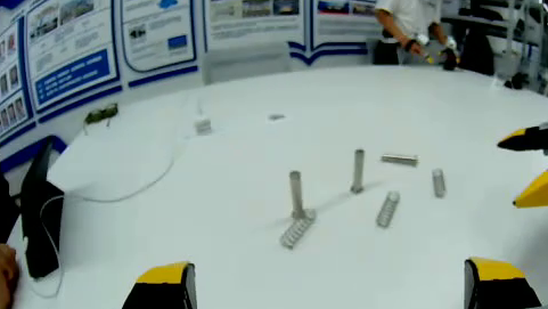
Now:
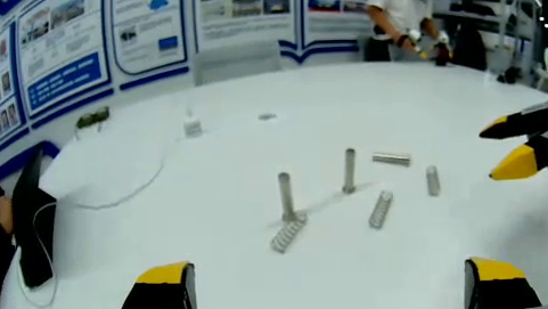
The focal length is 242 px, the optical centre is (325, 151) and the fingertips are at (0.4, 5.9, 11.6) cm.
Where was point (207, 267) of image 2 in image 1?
[212, 263]
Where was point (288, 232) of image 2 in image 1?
[297, 229]
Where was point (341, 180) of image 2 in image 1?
[349, 180]
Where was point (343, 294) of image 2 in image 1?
[349, 291]
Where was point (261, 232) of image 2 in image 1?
[269, 228]
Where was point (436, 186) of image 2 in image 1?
[442, 187]
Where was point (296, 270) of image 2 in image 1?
[303, 268]
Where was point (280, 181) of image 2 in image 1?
[291, 179]
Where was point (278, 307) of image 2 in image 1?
[285, 302]
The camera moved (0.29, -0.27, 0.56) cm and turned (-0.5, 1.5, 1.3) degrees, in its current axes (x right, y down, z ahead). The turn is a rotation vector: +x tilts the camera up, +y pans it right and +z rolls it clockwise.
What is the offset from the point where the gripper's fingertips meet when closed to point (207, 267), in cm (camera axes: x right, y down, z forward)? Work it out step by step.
Match in image 1: (212, 263)
Lens distortion: too large to triangulate
Depth by eye ≈ 19.7 cm
Right of the camera ≈ -11.6 cm
Down from the camera ≈ 11.4 cm
From the fingertips = (right, down, depth) − fingertips = (-11.6, 11.4, 19.7) − (0.4, 5.9, 11.6) = (-12.0, 5.5, 8.1) cm
Is that point where the fingertips would close? no
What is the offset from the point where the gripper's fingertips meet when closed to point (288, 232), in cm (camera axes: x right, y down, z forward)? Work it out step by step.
Match in image 1: (297, 229)
Lens distortion: small
Corrected for the turn = (297, 229) rotated by (0.5, -1.5, -1.3) degrees = (292, 228)
Disparity in x = 292 − 288 = 4 px, too small to triangulate
Depth by eye ≈ 23.9 cm
Right of the camera ≈ -3.9 cm
Down from the camera ≈ 8.5 cm
From the fingertips = (right, down, depth) − fingertips = (-3.9, 8.5, 23.9) − (0.4, 5.9, 11.6) = (-4.3, 2.6, 12.3) cm
Is that point where the fingertips would close? no
